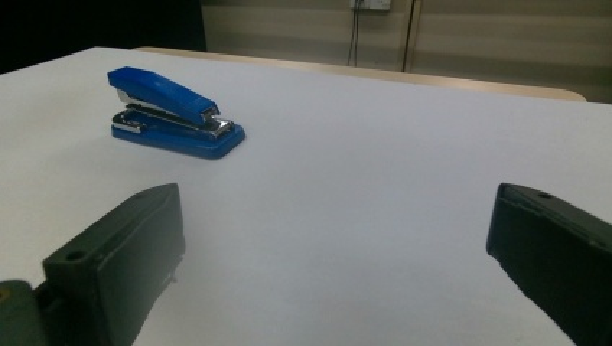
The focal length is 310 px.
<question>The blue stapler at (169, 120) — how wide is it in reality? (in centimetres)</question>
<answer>5.7</answer>
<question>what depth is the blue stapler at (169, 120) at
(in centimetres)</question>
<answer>28.3</answer>
